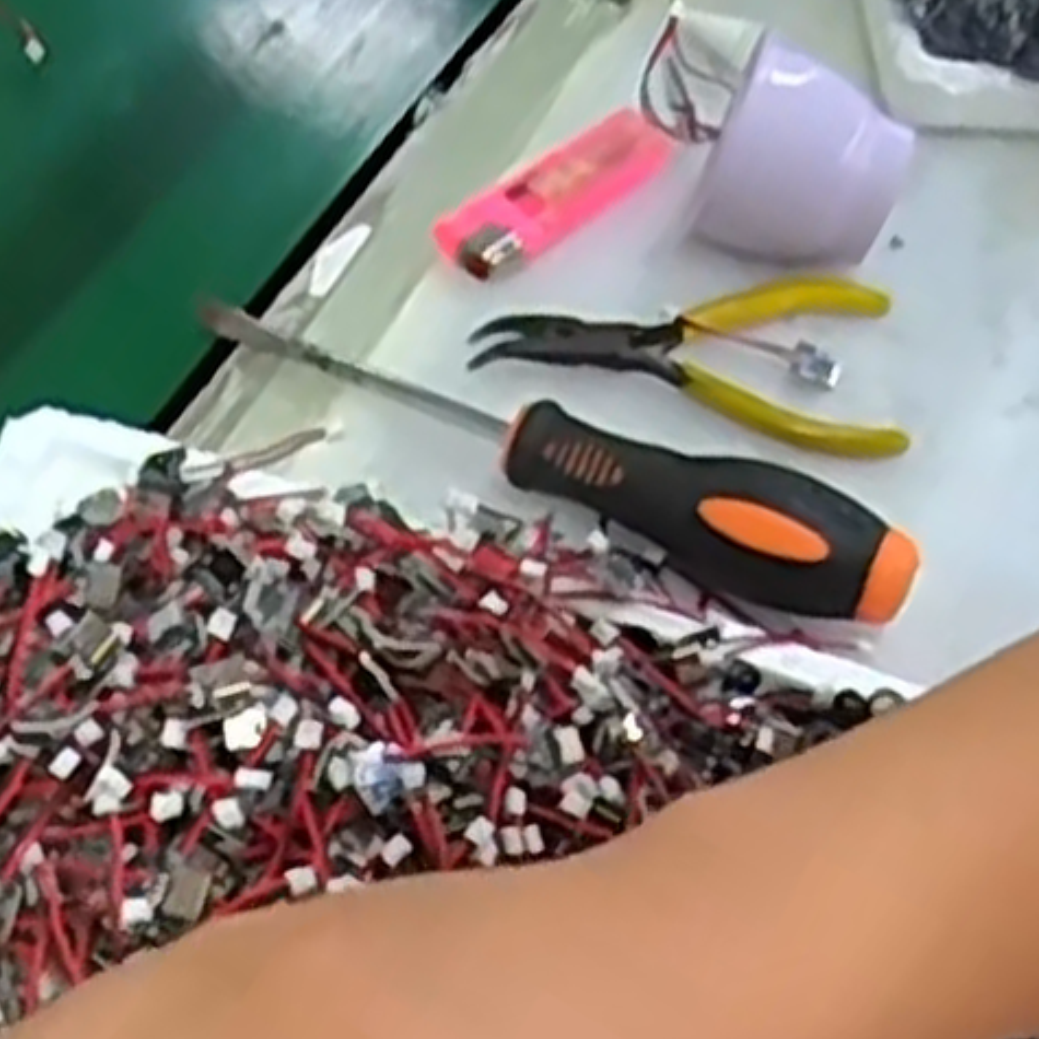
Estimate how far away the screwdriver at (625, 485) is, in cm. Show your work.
Opposite edges: (212, 331), (920, 567)
Actual size across the view: about 18.9 cm
Size in pixels = sqrt((920 - 212)^2 + (567 - 331)^2) = 746 px
Focal length: about 1590 px
Distance = focal length * actual size / size in pixels = 1590 * 18.9 / 746 = 40.3 cm
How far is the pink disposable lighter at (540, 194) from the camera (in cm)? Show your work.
Opposite edges: (445, 263), (662, 129)
Actual size across the view: about 7.3 cm
Size in pixels = sqrt((662 - 445)^2 + (263 - 129)^2) = 255 px
Distance = focal length * actual size / size in pixels = 1590 * 7.3 / 255 = 45.5 cm
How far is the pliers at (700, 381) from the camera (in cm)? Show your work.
Opposite edges: (498, 317), (881, 317)
Actual size across the view: about 10.4 cm
Size in pixels = 881 - 498 = 383 px
Distance = focal length * actual size / size in pixels = 1590 * 10.4 / 383 = 43.2 cm
